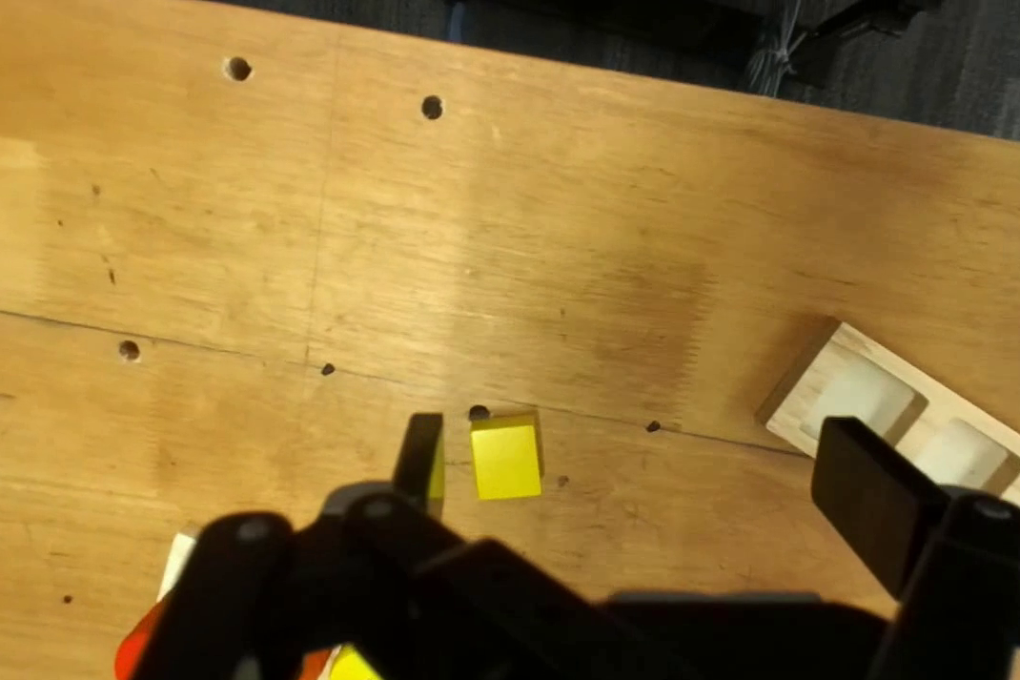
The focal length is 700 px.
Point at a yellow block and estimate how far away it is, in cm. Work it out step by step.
Location: (505, 463)
Edges: (502, 418), (509, 497)
Span in the image = √((509 - 502)² + (497 - 418)²) = 79 px
True span ≈ 3.5 cm
Distance from the camera = focal length × true span / span in the image = 700 × 3.5 / 79 = 31.0 cm
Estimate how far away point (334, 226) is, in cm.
29.4
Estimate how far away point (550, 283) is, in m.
0.295
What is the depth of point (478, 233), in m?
0.292
